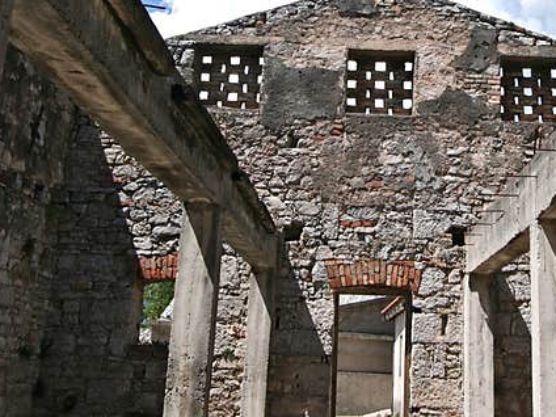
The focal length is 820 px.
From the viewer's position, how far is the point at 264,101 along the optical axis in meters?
11.5

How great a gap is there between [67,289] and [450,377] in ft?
16.7

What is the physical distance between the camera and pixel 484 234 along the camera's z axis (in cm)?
968

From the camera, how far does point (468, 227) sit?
1081cm

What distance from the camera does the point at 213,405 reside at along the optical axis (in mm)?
10726

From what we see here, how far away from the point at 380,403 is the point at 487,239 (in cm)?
1253

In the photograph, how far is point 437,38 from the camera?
1135cm

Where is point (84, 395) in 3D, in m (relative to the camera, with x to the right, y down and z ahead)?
(-2.40, 2.32, 10.89)

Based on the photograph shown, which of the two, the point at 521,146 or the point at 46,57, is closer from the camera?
the point at 46,57

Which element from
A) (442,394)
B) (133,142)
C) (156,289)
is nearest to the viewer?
(133,142)

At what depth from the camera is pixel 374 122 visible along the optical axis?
11.3 m

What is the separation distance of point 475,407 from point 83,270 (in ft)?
17.4

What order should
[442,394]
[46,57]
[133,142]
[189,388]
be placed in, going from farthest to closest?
[442,394]
[189,388]
[133,142]
[46,57]

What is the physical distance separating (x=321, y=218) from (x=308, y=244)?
0.39 meters

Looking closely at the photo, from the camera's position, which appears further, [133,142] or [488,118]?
[488,118]

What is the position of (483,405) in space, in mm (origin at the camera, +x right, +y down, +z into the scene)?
(2484, 2379, 9880)

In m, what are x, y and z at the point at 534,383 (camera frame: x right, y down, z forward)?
(2.09, 1.43, 6.61)

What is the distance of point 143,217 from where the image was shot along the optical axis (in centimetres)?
1124

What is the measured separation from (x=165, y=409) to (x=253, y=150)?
5.15 m

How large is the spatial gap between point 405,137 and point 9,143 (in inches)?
199

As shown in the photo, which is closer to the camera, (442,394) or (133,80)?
(133,80)

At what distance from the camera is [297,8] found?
1163 centimetres

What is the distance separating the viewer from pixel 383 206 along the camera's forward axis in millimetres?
10989
